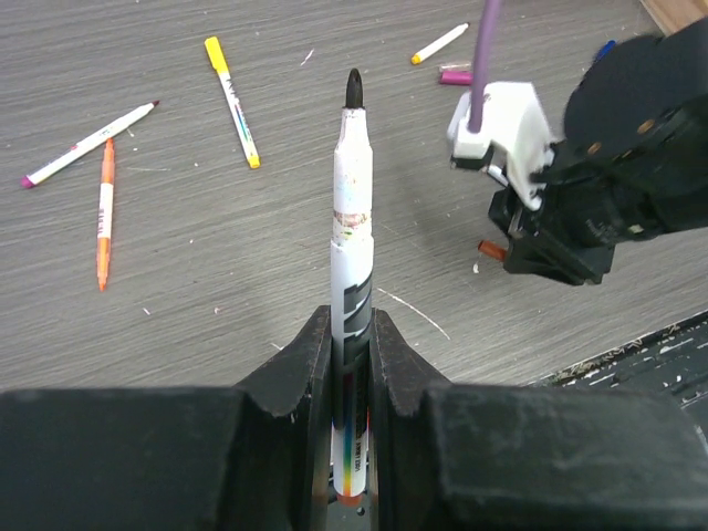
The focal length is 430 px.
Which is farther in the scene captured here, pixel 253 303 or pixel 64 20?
pixel 64 20

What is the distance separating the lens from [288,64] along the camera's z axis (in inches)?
16.96

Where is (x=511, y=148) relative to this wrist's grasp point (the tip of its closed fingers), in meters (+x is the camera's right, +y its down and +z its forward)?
(0.094, -0.086, 0.102)

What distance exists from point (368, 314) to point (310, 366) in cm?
2.3

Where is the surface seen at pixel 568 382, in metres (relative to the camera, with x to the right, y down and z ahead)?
(0.197, 0.106, 0.397)

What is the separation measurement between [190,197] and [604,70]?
12.75 inches

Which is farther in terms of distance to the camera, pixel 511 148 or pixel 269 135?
pixel 269 135

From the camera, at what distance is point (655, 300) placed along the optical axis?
429 mm

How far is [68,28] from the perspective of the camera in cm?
40.7

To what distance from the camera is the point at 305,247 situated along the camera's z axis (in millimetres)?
391

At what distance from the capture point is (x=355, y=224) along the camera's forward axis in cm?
9.3

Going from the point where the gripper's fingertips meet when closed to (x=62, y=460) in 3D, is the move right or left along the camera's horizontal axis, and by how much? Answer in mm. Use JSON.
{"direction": "left", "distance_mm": 19}

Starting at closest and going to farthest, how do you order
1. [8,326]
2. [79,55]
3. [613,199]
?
[613,199] → [8,326] → [79,55]

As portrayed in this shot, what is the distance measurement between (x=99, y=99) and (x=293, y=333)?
28.1cm

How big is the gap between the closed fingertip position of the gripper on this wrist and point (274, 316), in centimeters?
23.4

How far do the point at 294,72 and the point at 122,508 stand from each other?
45.6cm

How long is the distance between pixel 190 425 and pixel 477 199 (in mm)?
424

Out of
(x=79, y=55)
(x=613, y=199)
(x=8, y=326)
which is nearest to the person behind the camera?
(x=613, y=199)

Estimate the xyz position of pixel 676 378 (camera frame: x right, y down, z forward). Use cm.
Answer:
(31.0, 10.7, 41.2)

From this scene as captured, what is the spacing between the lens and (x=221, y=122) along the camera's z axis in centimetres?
40.7

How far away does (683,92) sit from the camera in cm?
16.3

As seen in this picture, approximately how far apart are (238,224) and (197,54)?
0.587 feet

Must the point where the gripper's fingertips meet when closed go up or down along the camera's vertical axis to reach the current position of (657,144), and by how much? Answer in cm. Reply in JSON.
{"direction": "up", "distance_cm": 6.8}

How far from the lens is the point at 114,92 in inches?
15.67

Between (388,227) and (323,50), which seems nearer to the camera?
(388,227)

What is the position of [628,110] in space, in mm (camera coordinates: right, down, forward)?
(116, -67, 181)

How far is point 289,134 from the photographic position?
1.357 feet
